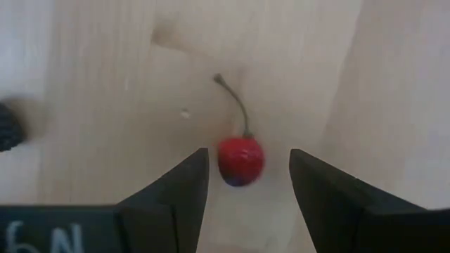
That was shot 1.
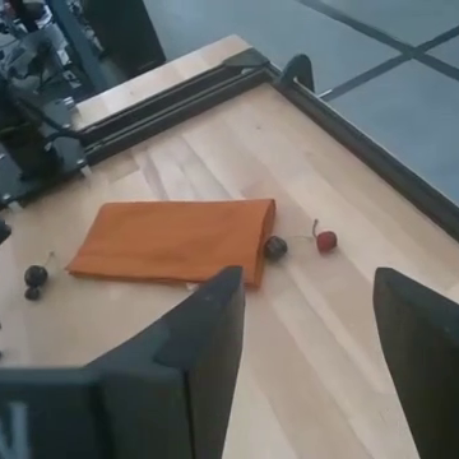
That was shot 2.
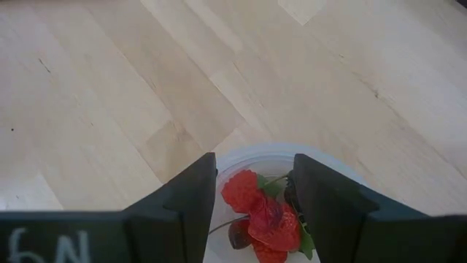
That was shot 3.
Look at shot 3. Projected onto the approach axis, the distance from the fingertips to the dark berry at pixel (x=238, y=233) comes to 43mm.
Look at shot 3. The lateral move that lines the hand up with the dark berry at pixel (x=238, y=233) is 6mm left.
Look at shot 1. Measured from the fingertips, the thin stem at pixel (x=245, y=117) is 23mm away.
